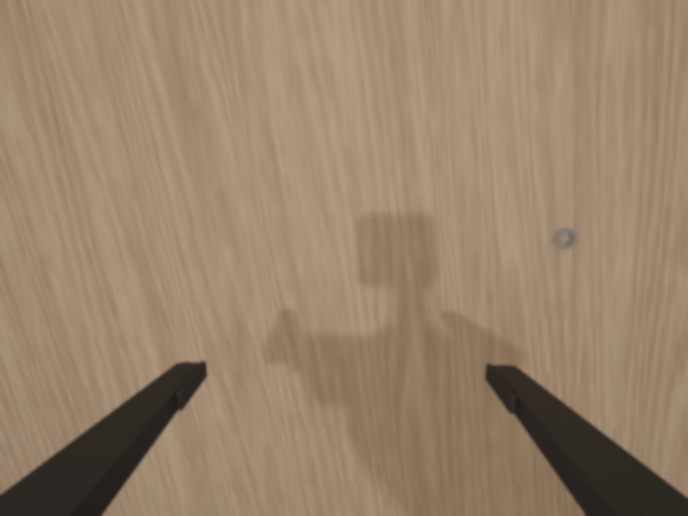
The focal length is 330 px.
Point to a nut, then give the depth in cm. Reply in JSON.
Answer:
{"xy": [569, 242], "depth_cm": 17.0}

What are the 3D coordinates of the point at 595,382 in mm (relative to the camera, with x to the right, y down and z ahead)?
(141, 69, 186)

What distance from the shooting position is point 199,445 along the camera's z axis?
0.204m

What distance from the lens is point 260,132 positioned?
16.7 centimetres

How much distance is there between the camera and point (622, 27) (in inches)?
5.99

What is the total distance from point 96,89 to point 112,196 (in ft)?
0.173

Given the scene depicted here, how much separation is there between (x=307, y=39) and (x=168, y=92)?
0.240 ft

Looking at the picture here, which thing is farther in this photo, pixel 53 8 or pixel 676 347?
pixel 676 347

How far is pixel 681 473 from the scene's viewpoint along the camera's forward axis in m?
0.195

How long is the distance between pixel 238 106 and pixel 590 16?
16.9 centimetres

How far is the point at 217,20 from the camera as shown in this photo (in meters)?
0.158

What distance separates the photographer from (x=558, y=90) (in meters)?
0.158

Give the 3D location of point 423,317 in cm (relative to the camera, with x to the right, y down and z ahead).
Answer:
(4.4, 3.3, 18.3)

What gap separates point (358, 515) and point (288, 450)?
2.45 inches

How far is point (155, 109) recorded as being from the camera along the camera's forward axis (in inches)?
6.58

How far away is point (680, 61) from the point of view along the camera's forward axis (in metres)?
0.154

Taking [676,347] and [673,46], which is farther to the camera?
[676,347]
